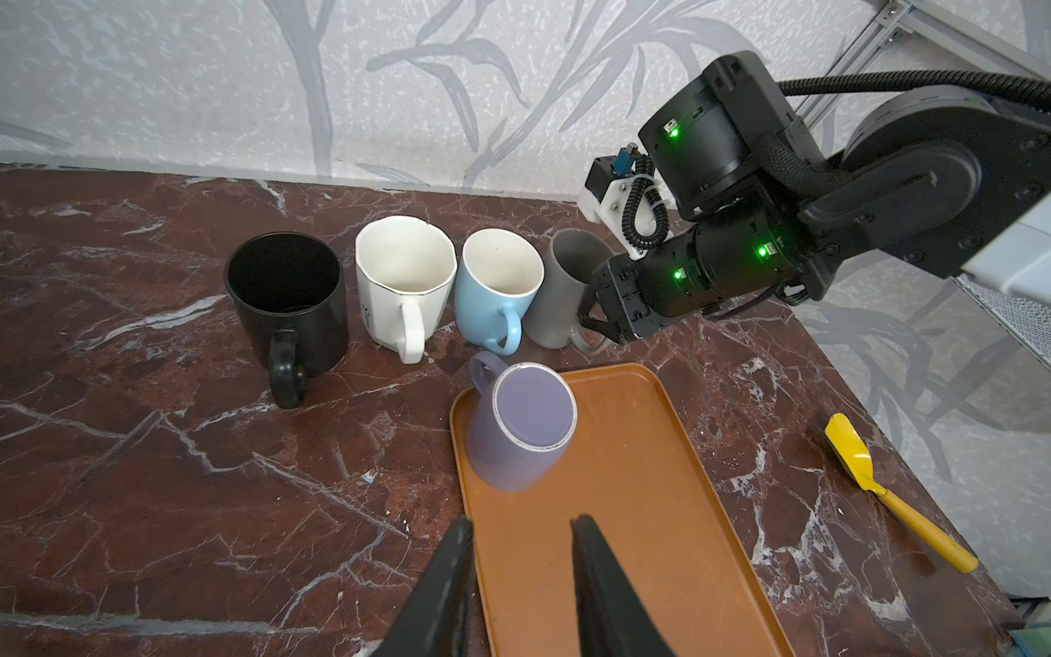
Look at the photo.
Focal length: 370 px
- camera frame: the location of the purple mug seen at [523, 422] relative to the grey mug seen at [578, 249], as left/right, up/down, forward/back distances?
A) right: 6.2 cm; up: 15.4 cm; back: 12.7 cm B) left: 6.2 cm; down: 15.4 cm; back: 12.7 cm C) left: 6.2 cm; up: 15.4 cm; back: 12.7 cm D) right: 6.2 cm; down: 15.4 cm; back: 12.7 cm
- B)
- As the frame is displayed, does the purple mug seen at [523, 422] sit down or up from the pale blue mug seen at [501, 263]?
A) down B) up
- A)
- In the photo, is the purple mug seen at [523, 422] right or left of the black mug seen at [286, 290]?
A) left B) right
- B)
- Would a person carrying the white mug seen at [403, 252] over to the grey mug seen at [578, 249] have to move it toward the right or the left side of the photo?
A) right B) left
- A)
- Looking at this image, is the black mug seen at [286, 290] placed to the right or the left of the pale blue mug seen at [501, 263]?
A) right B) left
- B)
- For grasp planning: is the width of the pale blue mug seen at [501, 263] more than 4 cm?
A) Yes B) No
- A)
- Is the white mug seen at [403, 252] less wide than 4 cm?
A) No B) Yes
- A)
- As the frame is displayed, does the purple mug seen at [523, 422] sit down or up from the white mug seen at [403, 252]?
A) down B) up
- A)
